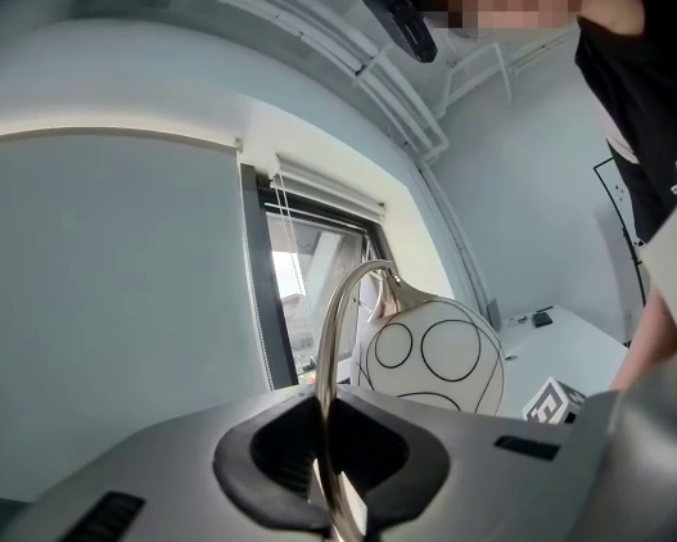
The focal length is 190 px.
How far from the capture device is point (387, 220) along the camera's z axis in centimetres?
111.1

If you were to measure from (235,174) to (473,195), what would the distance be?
7.407 feet

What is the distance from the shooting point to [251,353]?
12.52 inches

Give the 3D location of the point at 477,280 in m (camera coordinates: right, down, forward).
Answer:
(1.271, 0.065, 1.594)

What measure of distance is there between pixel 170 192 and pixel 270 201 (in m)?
0.392

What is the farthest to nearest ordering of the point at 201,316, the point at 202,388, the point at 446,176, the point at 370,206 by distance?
the point at 446,176, the point at 370,206, the point at 201,316, the point at 202,388

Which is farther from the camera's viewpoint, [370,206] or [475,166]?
[475,166]

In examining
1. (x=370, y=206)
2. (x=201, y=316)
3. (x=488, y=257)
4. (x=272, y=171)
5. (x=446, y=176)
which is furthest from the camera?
(x=446, y=176)

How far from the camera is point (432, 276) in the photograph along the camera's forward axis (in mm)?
918

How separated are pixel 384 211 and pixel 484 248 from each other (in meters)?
1.378

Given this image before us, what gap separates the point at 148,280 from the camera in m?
0.240

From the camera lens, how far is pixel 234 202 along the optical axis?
16.92 inches

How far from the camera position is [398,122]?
1.591m

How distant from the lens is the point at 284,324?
1.653 ft

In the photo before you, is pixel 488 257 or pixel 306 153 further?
pixel 488 257

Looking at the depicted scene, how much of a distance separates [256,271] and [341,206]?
52.5 centimetres

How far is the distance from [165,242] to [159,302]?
11.9cm

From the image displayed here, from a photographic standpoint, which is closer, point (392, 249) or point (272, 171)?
point (272, 171)

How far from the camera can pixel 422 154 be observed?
1.994 m

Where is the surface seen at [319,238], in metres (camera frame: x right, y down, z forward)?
(-0.091, -0.157, 0.917)

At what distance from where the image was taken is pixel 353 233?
107.6 cm

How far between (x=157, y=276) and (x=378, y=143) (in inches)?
51.78

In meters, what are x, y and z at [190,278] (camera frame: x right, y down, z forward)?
(-0.268, 0.008, 0.296)
